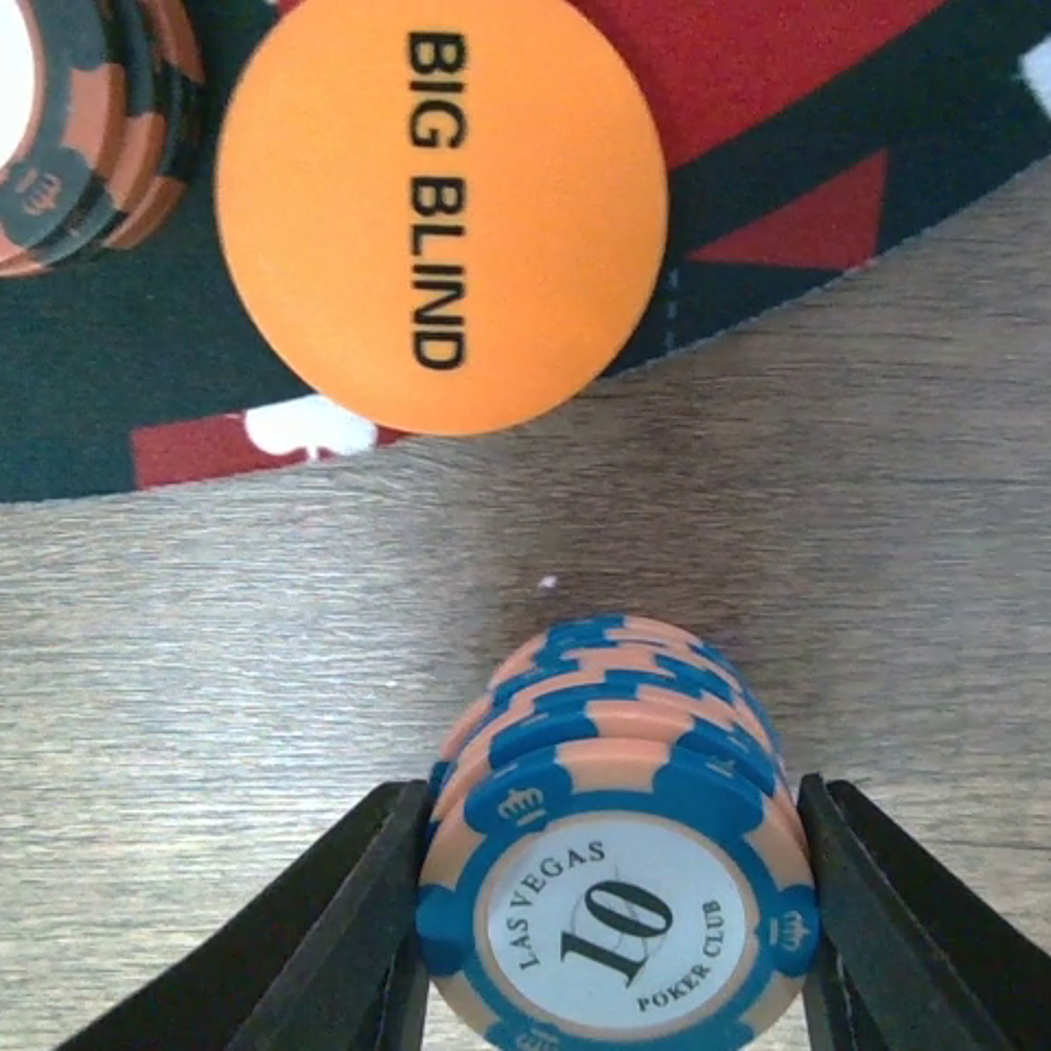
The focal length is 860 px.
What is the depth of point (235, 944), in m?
0.06
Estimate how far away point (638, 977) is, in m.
0.08
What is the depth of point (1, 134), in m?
0.08
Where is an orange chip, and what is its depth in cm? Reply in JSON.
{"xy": [441, 180], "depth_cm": 9.1}
